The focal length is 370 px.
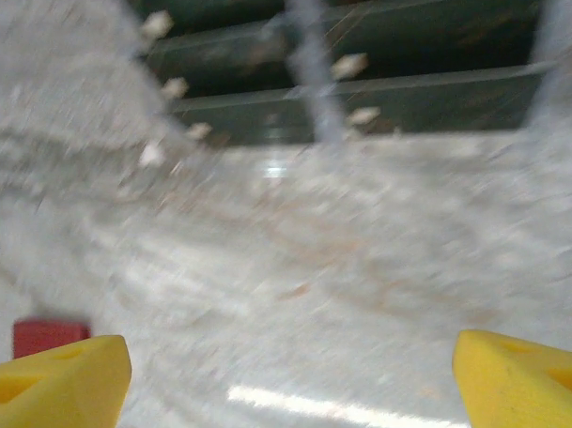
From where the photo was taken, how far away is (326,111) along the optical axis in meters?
0.185

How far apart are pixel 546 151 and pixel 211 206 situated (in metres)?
0.196

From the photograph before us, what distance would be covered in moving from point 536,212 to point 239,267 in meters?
0.171

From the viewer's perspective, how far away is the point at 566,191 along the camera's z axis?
0.175 meters

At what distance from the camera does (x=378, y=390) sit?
0.205 m

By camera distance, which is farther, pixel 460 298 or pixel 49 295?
pixel 49 295

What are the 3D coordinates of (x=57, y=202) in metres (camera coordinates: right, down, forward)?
(-0.196, -0.010, 0.313)

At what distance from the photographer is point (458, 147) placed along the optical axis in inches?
7.64

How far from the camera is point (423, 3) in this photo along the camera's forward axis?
0.449 ft

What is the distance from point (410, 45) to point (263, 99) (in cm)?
7.1

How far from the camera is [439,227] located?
19.6 cm

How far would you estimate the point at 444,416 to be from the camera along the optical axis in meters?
0.191

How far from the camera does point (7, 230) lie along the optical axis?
1.105 feet

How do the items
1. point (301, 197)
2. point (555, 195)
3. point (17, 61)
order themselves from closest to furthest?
point (555, 195) < point (301, 197) < point (17, 61)

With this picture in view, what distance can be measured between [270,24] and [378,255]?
0.132 metres

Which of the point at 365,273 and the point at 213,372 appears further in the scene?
the point at 213,372

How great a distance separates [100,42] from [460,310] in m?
0.330

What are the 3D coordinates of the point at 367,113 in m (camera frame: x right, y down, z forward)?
(0.041, -0.050, 0.182)

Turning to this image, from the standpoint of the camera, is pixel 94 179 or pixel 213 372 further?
pixel 94 179

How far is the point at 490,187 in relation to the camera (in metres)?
0.188

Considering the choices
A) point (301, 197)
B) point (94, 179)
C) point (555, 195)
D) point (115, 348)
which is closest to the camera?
point (115, 348)

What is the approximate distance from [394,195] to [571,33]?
0.377 feet

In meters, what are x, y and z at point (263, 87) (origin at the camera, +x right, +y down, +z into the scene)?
(-0.012, -0.066, 0.191)
